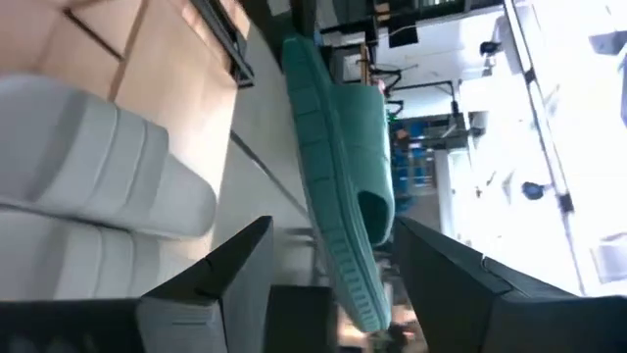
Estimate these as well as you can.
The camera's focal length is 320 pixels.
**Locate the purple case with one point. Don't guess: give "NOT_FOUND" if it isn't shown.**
NOT_FOUND

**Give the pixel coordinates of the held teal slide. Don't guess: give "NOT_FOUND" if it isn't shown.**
(342, 186)

